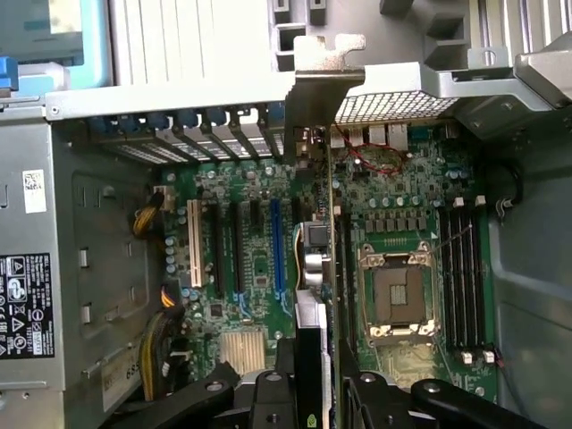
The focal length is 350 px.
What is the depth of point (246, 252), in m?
0.354
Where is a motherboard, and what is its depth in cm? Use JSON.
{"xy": [412, 241], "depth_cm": 34.5}
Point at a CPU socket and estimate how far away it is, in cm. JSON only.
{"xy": [398, 288], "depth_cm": 34.4}
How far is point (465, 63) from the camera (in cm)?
21.7
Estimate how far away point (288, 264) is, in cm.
35.0
